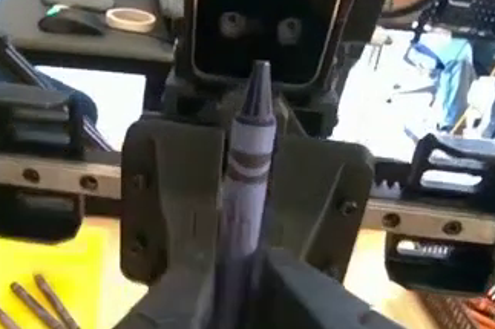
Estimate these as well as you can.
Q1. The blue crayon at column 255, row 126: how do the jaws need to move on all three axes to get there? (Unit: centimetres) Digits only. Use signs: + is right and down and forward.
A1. [0.0, -3.3, -0.7]

